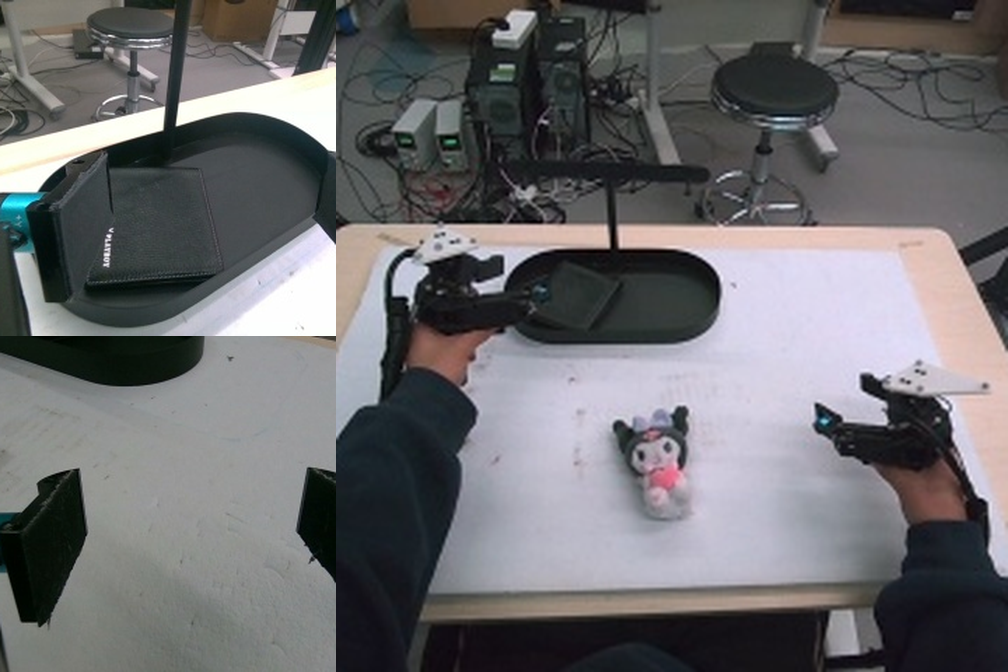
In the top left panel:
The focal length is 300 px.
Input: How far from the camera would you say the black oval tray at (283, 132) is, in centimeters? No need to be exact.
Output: 35 centimeters
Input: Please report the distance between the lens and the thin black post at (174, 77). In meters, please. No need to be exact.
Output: 0.26 meters
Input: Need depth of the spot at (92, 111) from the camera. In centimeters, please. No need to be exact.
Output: 158 centimeters
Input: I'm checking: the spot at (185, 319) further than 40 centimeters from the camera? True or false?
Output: false
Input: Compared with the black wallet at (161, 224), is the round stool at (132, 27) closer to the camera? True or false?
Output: false
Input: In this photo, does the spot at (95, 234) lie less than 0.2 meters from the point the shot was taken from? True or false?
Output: true
